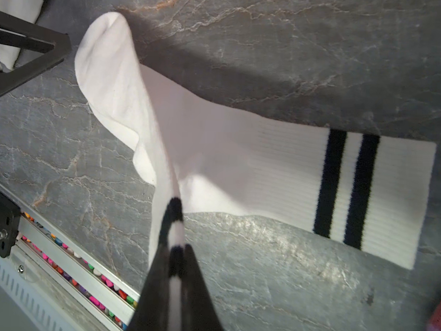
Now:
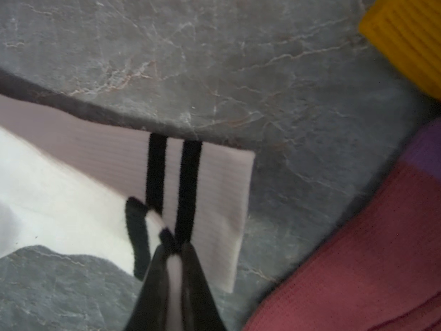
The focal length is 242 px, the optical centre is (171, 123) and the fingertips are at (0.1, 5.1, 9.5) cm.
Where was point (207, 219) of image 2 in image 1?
[384, 202]
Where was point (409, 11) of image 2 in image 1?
out of view
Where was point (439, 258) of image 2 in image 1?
out of view
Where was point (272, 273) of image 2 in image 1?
out of view
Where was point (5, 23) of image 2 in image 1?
[213, 52]
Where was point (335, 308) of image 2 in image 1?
out of view
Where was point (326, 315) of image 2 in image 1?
out of view
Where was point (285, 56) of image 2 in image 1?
out of view
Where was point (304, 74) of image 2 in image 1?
out of view
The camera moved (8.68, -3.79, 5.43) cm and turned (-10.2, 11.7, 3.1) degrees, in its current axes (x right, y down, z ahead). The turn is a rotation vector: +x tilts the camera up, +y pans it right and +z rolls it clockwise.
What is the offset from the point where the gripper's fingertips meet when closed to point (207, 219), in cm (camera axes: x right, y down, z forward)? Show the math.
Match in image 1: (384, 202)
Lens distortion: small
Without the rotation = (384, 202) rotated by (10.2, -11.7, -3.1) degrees = (306, 141)
Parallax in x = 306 - 207 = 99 px
Pixels from centre = 306 - 171 = 135 px
Depth = (focal length * move right - pixels from centre * move ahead) / parallax = (242 * 8.68 - 135 * 5.43) / 99 = (2100.56 - 733.05) / 99 = 1367.51 / 99 = 13.8 cm
Right of the camera: about 2.1 cm
Down from the camera: about 5.1 cm
From the fingertips = (right, down, depth) - fingertips = (2.1, 5.1, 13.8) - (0.1, 5.1, 9.5) = (2.0, 0.0, 4.3) cm
Between the fingers? no
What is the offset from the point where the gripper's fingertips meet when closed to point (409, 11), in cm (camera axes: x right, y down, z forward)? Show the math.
Match in image 1: out of view, so can't triangulate
Depth: about 8.9 cm
Right of the camera: about 8.8 cm
Down from the camera: about -3.8 cm
From the fingertips = (right, down, depth) - fingertips = (8.8, -3.8, 8.9) - (0.1, 5.1, 9.5) = (8.7, -8.9, -0.6) cm
Between the fingers? no
